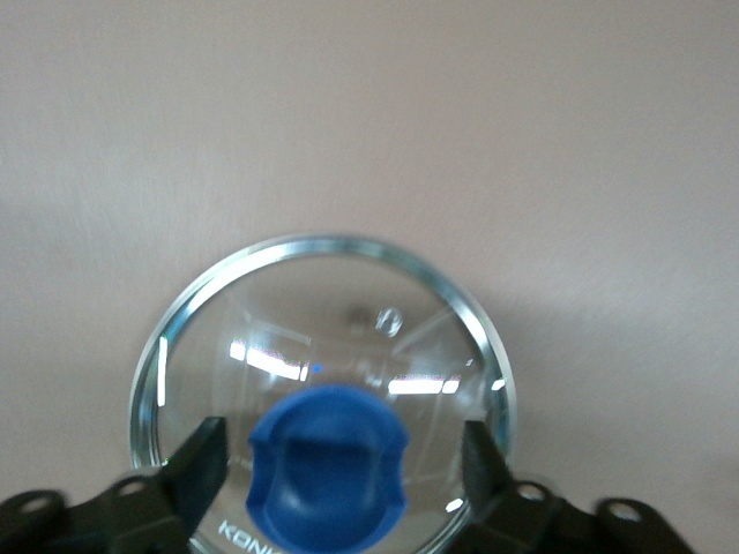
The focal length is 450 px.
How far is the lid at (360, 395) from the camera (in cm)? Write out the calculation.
Real size ≈ 17.8 cm
Edges: (132, 395), (514, 395)
Apparent size = 514 − 132 = 382 px
Distance = focal length × real size / apparent size = 450 × 17.8 / 382 = 21.0 cm
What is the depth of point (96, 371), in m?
0.197
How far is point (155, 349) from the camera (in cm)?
20.0
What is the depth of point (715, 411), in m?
0.233
